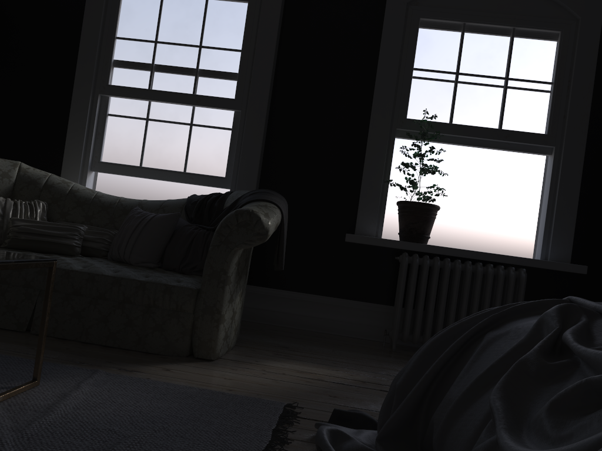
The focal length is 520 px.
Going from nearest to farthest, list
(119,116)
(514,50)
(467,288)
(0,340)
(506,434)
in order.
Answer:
(506,434) → (0,340) → (467,288) → (514,50) → (119,116)

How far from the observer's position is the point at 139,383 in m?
2.50

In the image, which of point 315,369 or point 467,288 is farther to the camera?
point 467,288

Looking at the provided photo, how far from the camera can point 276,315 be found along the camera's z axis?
4.75 m

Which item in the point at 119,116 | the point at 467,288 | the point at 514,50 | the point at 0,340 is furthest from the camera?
the point at 119,116

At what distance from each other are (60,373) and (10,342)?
2.19ft

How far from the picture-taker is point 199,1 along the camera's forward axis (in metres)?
4.84

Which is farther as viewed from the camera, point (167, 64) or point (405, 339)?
point (167, 64)

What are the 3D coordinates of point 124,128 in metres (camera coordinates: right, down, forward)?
(-1.66, -1.01, 4.93)

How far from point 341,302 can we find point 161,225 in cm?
178

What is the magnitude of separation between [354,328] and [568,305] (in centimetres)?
311

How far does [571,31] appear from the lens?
4.51m

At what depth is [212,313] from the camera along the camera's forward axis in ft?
10.3

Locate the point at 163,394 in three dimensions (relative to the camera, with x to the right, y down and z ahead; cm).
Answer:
(-63, 73, 238)

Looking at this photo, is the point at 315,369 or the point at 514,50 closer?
the point at 315,369

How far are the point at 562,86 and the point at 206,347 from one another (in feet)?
12.2

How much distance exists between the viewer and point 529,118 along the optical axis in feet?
14.9

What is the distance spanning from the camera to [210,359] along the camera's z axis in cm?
313

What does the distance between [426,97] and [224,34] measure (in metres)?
1.93

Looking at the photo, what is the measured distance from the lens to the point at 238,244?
3.13m

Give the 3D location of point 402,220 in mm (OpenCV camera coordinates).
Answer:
(871, -132, 4453)

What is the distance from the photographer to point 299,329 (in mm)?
4701

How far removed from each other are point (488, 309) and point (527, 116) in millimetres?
2922
